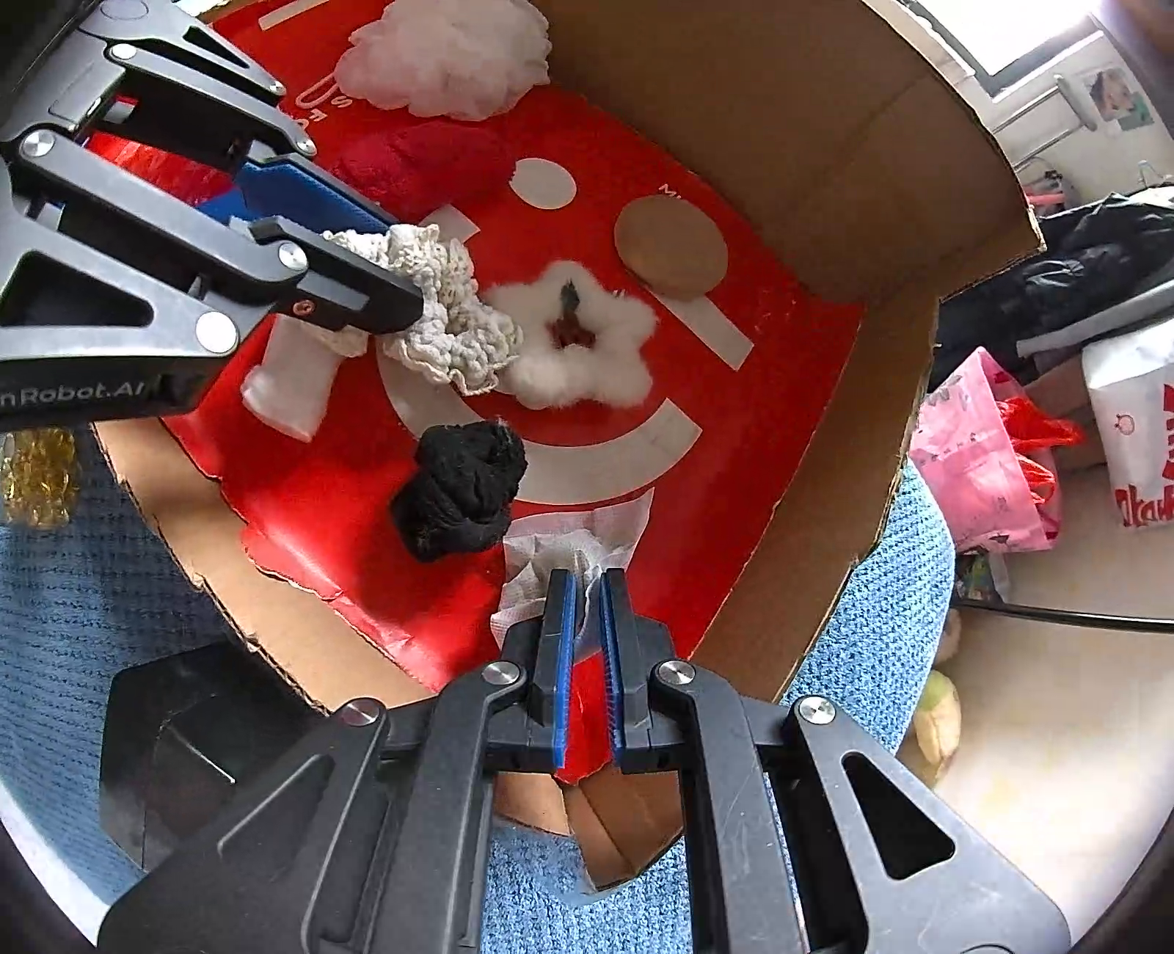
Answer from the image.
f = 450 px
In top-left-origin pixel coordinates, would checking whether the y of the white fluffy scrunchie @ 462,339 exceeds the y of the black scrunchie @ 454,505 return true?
No.
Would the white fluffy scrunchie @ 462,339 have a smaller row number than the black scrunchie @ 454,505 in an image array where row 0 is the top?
Yes.
